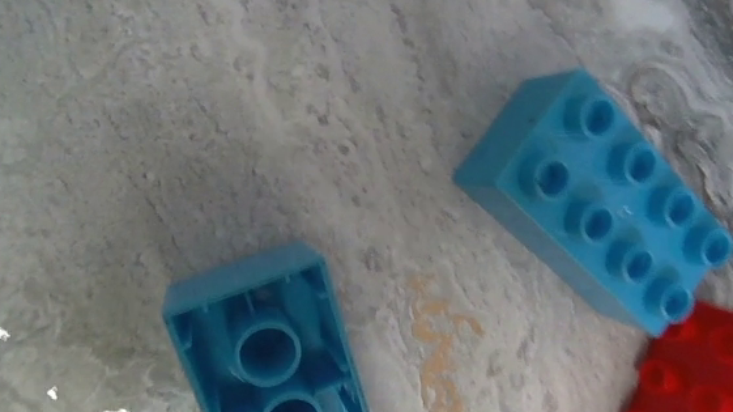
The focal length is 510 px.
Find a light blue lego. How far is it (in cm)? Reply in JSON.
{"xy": [563, 168], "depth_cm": 10.7}
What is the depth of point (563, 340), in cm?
14.5
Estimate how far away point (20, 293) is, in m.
0.107
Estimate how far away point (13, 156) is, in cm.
10.2
